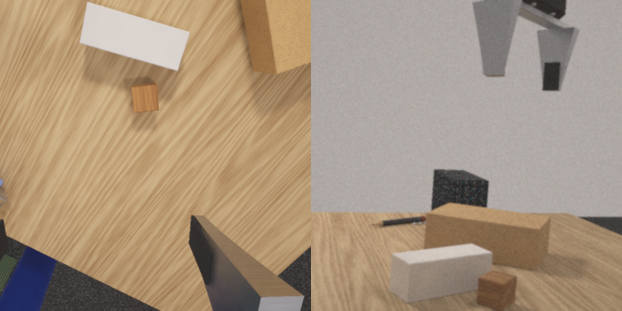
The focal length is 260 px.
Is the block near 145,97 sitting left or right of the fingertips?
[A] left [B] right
[B]
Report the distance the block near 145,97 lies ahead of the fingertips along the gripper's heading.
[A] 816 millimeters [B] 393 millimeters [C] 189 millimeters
[C]
